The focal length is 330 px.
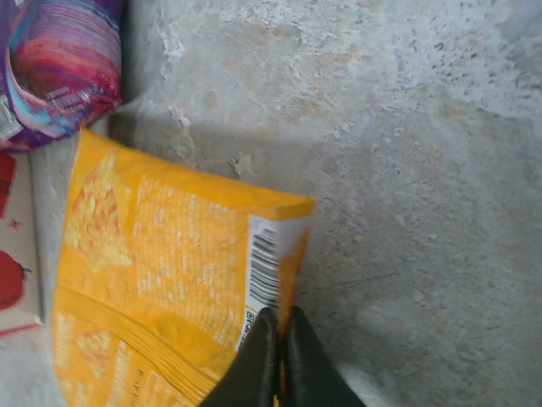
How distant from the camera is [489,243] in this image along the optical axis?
7.4cm

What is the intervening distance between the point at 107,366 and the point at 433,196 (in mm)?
136

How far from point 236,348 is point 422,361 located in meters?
0.052

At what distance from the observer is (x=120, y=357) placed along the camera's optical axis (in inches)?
5.04

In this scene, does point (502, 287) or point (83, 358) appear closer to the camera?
point (502, 287)

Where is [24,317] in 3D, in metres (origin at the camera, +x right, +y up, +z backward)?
(-0.161, -0.073, -0.211)

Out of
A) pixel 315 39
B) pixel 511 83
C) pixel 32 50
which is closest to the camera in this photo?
pixel 511 83

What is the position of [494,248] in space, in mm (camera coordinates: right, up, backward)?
(49, -10, -73)

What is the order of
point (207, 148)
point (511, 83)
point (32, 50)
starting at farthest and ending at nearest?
1. point (32, 50)
2. point (207, 148)
3. point (511, 83)

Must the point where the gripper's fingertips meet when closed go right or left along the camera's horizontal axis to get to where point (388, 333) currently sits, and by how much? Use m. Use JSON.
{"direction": "right", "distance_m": 0.028}

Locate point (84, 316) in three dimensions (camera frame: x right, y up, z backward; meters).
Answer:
(-0.082, -0.049, -0.142)

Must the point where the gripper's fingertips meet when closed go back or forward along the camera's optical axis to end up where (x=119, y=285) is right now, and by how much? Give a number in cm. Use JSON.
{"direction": "forward", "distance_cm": 3.3}

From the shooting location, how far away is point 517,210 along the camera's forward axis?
71mm

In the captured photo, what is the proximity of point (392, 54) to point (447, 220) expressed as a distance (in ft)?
0.149

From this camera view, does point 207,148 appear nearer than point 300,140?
No

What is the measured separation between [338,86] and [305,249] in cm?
4.9

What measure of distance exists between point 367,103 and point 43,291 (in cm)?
23.9

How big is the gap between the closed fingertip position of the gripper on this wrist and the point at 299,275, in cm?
1.6

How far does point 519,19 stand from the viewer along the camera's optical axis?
7.1cm

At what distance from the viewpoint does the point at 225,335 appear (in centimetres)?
10.2

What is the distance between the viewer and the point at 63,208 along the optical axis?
20.4 cm

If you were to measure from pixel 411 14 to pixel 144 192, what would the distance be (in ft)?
0.320

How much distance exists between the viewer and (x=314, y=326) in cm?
10.0

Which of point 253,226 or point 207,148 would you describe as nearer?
point 253,226

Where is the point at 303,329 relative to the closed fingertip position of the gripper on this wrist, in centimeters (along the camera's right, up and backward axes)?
(0.5, 0.6, 1.8)

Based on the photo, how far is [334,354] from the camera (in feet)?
0.314

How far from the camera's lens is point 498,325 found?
0.238 ft
